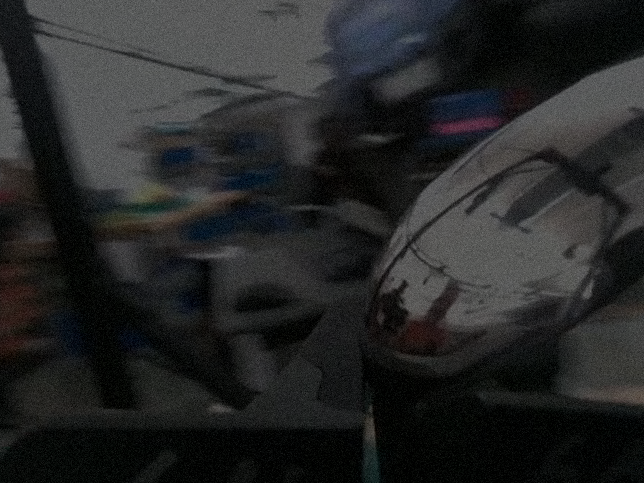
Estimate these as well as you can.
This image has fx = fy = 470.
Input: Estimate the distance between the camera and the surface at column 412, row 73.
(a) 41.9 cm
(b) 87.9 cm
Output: a
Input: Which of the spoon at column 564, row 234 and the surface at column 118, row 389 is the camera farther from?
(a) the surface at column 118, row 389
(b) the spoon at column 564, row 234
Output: a
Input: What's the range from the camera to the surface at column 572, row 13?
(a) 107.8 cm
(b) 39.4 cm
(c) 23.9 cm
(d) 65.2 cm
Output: c
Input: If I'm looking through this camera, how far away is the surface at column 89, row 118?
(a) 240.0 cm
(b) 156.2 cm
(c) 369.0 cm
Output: c
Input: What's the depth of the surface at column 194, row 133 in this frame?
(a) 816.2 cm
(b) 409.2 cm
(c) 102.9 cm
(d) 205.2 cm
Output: b
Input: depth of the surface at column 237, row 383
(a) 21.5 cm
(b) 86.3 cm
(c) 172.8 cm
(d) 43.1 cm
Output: d
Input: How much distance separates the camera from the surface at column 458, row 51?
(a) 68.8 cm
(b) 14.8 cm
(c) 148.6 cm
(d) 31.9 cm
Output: d
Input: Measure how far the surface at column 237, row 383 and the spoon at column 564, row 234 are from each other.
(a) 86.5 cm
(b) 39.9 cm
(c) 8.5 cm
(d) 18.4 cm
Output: b
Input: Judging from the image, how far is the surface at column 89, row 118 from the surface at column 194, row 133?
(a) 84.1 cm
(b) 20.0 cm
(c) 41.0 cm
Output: a
